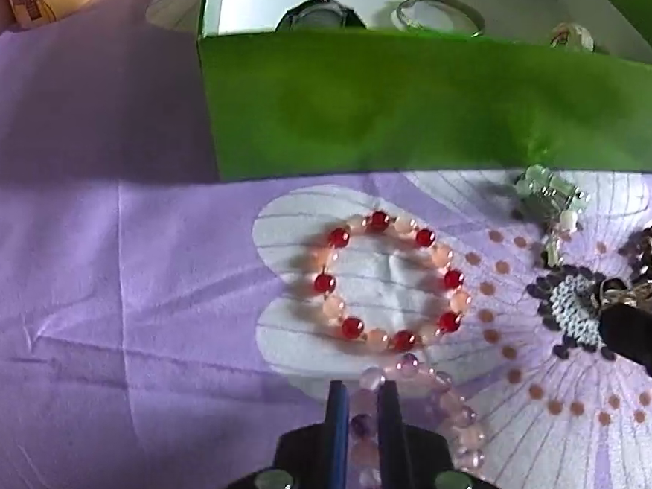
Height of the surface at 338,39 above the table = 70 millimeters.
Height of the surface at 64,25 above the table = 0 millimeters.
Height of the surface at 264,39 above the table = 71 millimeters.
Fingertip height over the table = 21 millimeters.
